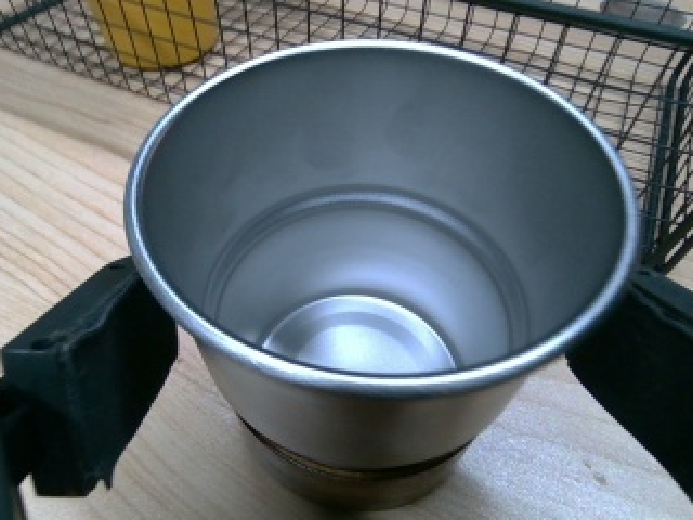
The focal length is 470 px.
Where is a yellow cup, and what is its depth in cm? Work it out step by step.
Position in the image: (161, 31)
Opposite edges: (105, 34), (215, 34)
Span in pixels = 215 - 105 = 110 px
Physical span ≈ 5.6 cm
Depth = focal length * physical span / span in pixels = 470 * 5.6 / 110 = 23.9 cm
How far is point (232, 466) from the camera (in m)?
0.126
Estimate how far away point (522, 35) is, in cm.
27.3
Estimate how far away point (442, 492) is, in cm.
12.2
